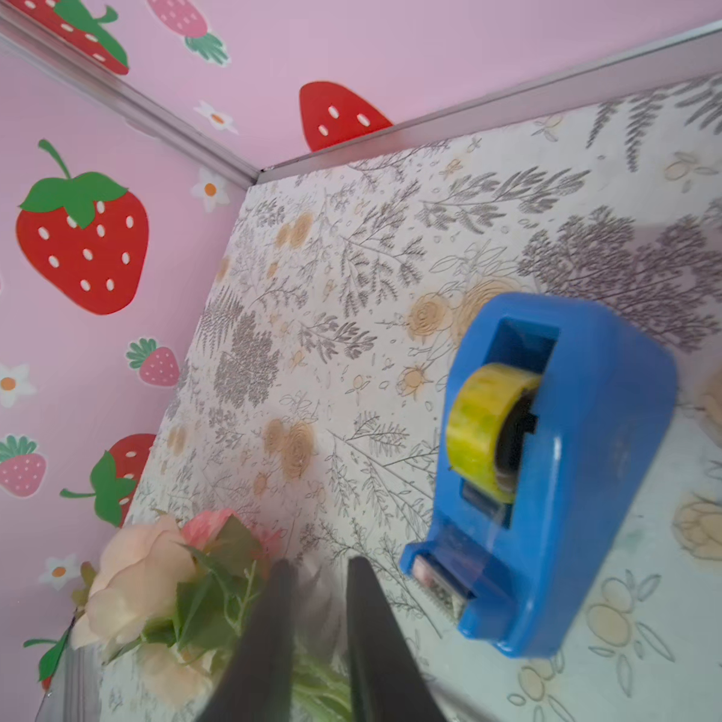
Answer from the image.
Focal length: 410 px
Query: Between the yellowish tape roll and the bouquet, which sits farther from the robot's fingertips?
Result: the bouquet
Query: Along the image's horizontal axis, which side of the jaws does the blue tape dispenser fall on?
Result: right
Query: If the gripper picked up the blue tape dispenser, would it bring it closer to the camera or farther from the camera to place it at the bouquet?
Result: farther
Query: In the image, is the blue tape dispenser down or up with respect to the bouquet?
Result: up
